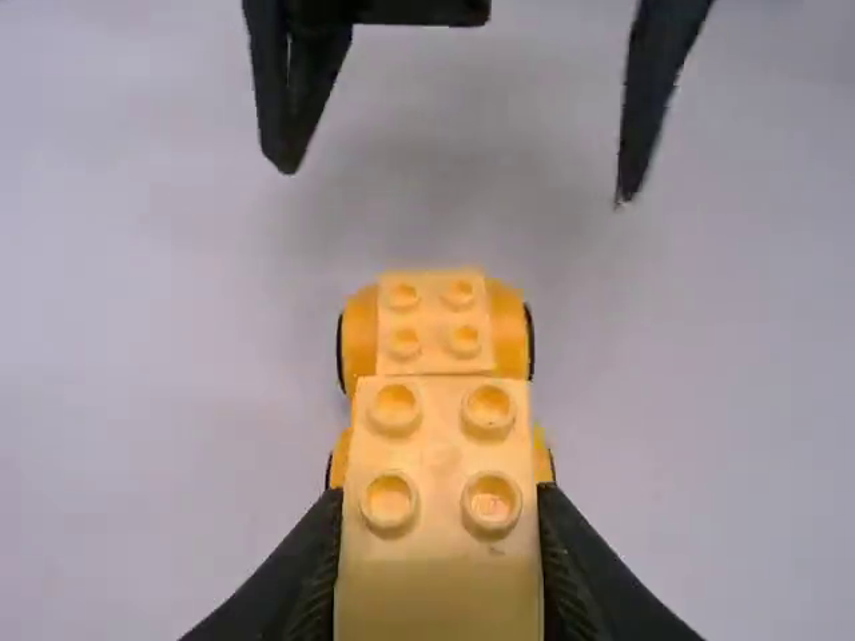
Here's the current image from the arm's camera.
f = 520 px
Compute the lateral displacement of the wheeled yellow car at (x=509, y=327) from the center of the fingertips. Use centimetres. 1.7 cm right
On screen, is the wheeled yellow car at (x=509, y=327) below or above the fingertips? Above
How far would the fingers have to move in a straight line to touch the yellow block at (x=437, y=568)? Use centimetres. About 1.4 cm
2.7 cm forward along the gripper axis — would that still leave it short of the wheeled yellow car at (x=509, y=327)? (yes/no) Yes
